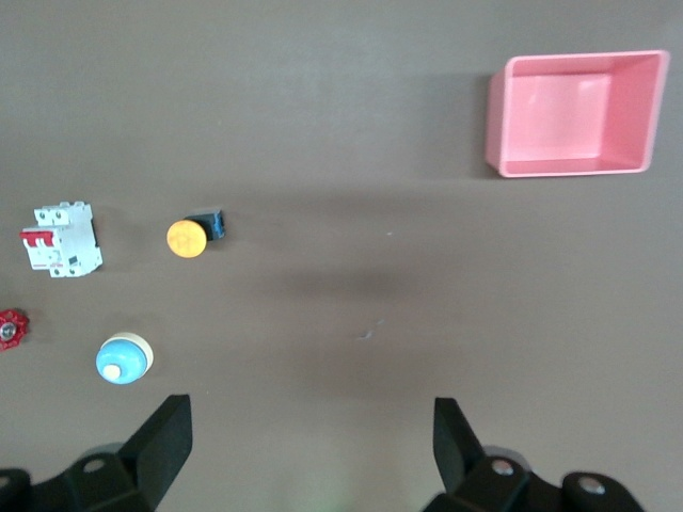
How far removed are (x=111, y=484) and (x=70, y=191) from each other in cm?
48.2

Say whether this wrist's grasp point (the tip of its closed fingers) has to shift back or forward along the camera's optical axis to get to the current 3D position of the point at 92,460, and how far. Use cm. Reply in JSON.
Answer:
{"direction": "back", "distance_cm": 5.9}

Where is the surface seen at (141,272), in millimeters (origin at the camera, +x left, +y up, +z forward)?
(252, -18, 510)

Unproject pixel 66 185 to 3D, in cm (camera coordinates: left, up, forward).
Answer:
(32.3, 8.5, 47.7)

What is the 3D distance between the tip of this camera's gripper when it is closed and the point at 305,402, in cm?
42.8

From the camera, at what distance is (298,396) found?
1.848 ft

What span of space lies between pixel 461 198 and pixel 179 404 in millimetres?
412

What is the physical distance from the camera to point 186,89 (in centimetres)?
44.6

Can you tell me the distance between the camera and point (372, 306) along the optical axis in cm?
52.3

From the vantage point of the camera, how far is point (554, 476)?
605 mm

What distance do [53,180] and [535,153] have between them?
1.820ft

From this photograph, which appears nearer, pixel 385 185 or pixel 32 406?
pixel 385 185

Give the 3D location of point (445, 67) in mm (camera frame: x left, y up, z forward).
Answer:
(-109, 204, 440)

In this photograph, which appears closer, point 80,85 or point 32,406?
point 80,85

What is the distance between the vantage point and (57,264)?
0.438 metres

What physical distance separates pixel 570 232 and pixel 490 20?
257mm

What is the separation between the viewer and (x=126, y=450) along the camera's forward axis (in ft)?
0.375

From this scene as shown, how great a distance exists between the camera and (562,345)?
0.540 metres

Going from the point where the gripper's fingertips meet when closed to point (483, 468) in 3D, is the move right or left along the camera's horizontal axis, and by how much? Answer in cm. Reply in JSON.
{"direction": "right", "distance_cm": 4.7}

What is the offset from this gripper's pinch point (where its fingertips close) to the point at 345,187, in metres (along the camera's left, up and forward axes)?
(-0.012, 0.141, 0.315)

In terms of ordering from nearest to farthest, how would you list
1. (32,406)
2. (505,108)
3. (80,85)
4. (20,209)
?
(505,108)
(80,85)
(20,209)
(32,406)

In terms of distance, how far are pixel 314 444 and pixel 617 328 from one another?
1.439 feet

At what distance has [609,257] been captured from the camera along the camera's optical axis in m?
0.504

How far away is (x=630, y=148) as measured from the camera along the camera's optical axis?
41.9 cm

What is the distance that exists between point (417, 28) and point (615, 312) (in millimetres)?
423

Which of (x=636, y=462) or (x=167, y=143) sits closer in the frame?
(x=167, y=143)

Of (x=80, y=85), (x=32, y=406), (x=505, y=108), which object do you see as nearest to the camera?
(x=505, y=108)
